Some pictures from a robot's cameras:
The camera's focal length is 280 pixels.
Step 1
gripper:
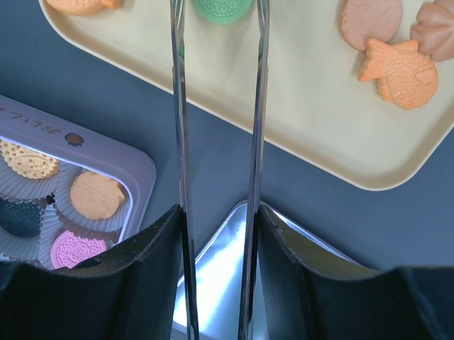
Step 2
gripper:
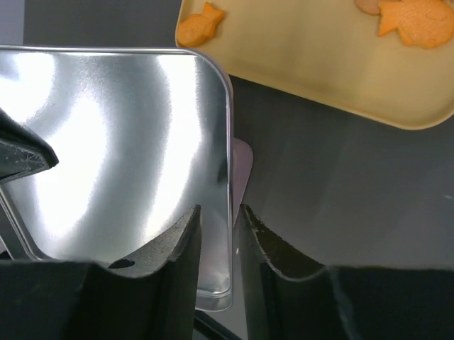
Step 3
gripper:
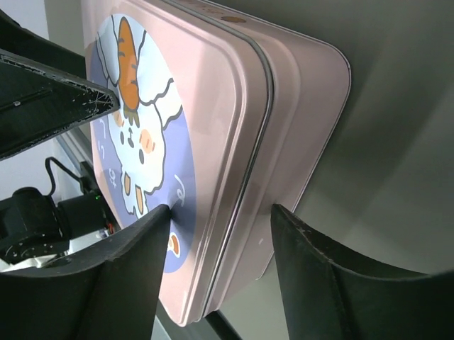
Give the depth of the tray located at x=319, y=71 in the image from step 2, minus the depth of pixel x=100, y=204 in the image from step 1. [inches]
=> 2.1 inches
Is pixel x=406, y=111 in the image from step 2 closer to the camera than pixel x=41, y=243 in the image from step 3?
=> Yes
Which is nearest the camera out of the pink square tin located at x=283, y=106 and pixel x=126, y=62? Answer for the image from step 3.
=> The pink square tin located at x=283, y=106
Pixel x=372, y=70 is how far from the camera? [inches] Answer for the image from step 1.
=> Approximately 7.5 inches
